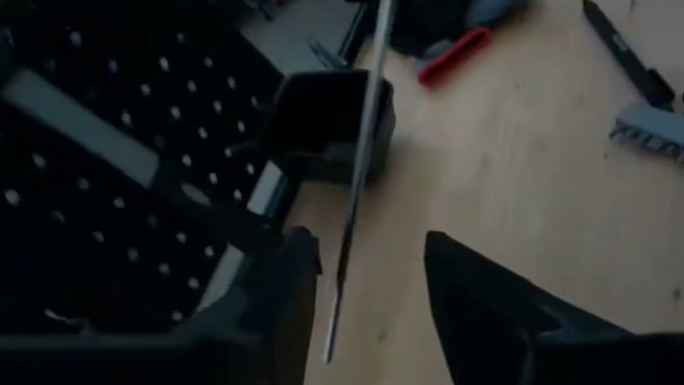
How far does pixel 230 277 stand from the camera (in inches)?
16.33

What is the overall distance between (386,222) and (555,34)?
22.0 cm

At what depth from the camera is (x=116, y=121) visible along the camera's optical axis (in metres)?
0.34

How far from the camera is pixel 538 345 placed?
6.0 cm

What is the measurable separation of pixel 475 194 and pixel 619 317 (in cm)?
12.6

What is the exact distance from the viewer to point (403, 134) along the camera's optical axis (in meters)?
0.41

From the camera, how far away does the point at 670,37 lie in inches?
11.44

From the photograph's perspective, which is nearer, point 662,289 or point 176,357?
point 176,357

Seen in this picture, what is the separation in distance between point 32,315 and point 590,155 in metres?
0.41

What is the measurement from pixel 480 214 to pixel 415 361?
0.374 ft

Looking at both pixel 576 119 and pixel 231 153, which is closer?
pixel 576 119

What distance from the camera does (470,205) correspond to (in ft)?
1.05

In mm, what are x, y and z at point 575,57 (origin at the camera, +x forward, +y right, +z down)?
(332, 188, -109)

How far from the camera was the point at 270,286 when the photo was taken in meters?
0.07

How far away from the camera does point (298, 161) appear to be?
0.37 meters

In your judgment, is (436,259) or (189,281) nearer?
(436,259)

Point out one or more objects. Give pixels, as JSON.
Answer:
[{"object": "thin metal shaft", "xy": [358, 166]}]

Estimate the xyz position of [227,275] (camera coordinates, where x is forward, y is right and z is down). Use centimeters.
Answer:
(41.4, -11.4, 8.2)
